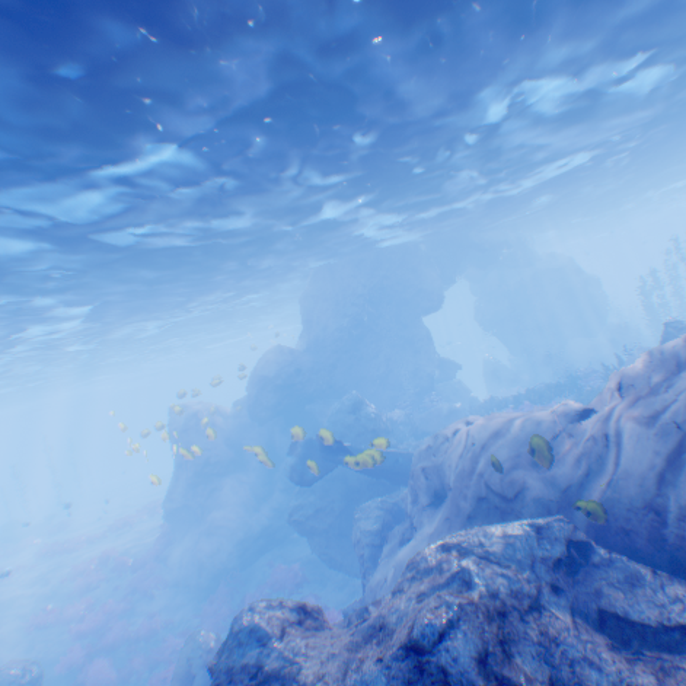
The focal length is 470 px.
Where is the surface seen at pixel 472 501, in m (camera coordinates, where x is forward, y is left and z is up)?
(9.84, -2.82, -3.40)

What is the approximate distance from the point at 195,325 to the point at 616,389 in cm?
3452

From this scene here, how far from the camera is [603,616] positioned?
5629mm

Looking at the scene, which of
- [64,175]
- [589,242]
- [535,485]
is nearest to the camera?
[535,485]

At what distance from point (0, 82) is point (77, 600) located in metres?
23.5

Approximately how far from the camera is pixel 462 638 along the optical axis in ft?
15.2

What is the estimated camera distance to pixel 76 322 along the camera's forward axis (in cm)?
2631

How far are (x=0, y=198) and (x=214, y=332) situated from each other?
34.3 metres

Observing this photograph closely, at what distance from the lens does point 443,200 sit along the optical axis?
2221 centimetres

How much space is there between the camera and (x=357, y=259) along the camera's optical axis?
2883 centimetres

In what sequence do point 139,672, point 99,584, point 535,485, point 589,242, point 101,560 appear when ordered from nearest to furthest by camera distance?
point 535,485 < point 139,672 < point 99,584 < point 101,560 < point 589,242

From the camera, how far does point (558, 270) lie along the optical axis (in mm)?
36721

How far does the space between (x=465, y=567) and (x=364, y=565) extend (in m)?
8.91

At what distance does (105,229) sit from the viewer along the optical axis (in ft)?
49.8

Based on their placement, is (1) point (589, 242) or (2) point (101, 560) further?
(1) point (589, 242)

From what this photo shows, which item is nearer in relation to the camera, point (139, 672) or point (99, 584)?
point (139, 672)

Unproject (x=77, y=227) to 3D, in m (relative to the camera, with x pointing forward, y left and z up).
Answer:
(14.55, 7.83, 3.44)

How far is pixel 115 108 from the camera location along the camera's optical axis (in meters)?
9.55

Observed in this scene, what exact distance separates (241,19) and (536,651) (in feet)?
33.2

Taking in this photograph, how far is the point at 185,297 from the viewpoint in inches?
1089

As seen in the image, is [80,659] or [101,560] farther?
[101,560]

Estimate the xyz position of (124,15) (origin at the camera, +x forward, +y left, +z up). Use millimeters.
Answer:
(7411, 3325, 5050)

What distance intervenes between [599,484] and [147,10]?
34.2 ft
